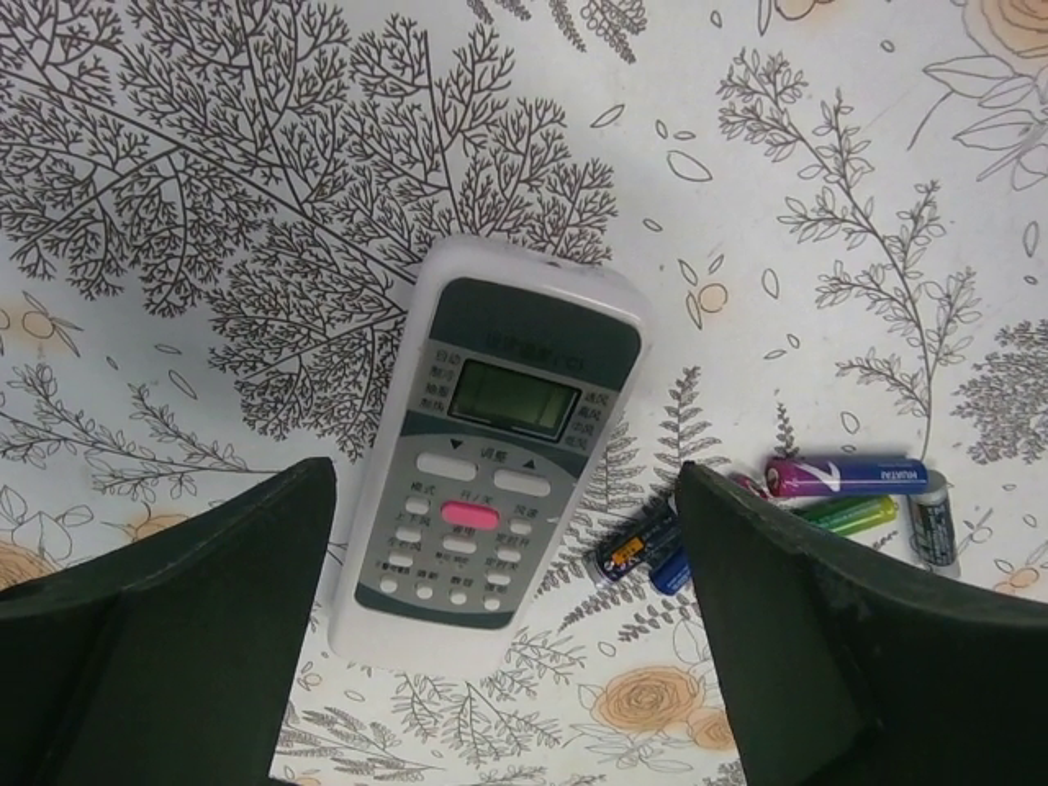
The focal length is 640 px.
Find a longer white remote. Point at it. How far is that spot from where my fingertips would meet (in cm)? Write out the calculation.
Where the fingertips would meet: pixel (505, 476), depth ≈ 14.9 cm
Longer white remote: pixel (526, 344), depth ≈ 13.9 cm
Ahead = object depth − fingertip depth = 13.9 − 14.9 = -1.0 cm
Right of the fingertips ≈ 0.5 cm
Down from the fingertips ≈ -3.0 cm
Total distance = √(ahead² + right² + down²) = √((-1.0)² + 0.5² + (-3.0)²) = 3.2 cm
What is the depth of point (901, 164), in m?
0.14
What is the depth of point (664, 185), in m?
0.14
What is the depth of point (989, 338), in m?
0.16
